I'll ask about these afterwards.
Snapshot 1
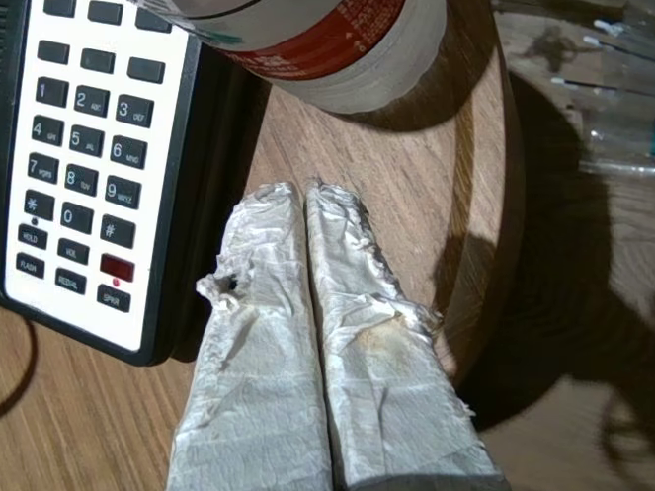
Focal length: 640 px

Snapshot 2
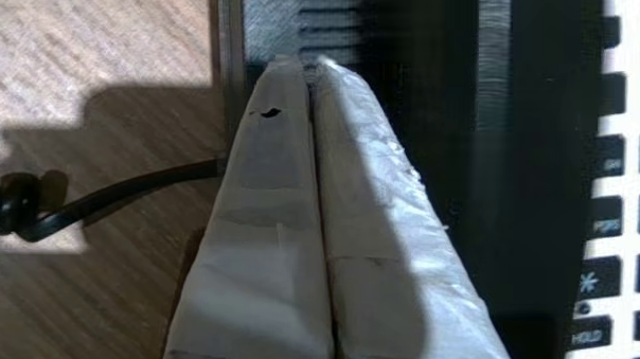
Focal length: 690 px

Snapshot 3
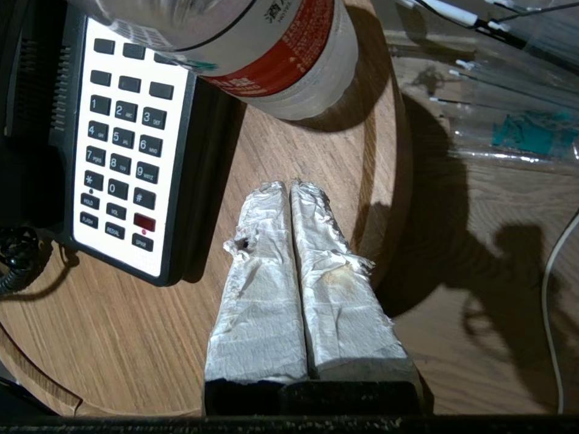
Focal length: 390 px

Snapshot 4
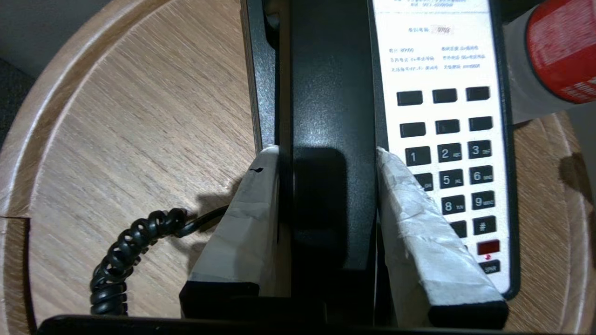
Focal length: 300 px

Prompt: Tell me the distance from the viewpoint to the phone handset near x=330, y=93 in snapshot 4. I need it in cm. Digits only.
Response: 10.2

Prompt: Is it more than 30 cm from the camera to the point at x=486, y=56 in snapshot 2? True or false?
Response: False

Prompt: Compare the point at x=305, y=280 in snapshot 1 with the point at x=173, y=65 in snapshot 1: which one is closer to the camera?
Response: point at x=305, y=280 in snapshot 1

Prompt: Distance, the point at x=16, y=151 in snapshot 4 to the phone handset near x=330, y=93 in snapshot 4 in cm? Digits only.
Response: 17.9

